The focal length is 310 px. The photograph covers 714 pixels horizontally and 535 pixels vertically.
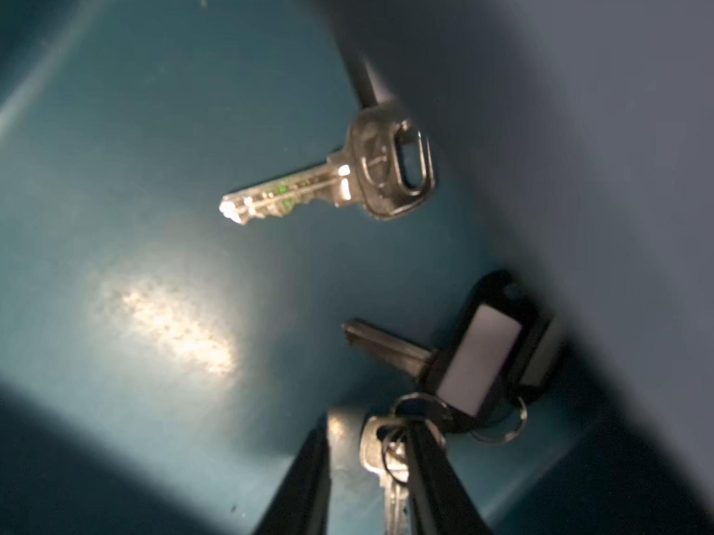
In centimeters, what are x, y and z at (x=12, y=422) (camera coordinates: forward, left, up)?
(8.2, 9.3, -3.9)

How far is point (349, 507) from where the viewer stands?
10.0cm

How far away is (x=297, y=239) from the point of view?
8.7 cm

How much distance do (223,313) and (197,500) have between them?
0.183 feet

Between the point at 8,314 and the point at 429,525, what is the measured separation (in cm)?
11.3

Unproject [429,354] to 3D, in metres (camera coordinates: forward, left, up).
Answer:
(0.097, -0.022, -0.025)

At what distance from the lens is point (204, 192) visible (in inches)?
3.19

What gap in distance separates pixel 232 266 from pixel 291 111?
0.04m

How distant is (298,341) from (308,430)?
0.03 metres

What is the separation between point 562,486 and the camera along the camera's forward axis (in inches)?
3.99

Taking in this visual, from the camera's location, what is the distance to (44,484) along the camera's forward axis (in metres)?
0.08

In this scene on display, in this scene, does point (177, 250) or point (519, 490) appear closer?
point (177, 250)

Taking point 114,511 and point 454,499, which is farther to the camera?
point 114,511

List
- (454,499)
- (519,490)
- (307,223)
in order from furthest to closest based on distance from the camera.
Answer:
(519,490) → (307,223) → (454,499)

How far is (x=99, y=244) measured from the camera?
0.260 feet

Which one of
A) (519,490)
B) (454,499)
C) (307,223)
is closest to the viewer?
(454,499)

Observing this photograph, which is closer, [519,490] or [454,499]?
[454,499]

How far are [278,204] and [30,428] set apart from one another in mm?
88

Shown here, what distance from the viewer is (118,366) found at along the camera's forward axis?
0.280ft

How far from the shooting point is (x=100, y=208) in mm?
78

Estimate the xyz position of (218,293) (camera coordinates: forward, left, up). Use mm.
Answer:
(86, 38, -7)

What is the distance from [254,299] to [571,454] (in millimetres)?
113

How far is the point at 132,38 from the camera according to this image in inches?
2.85
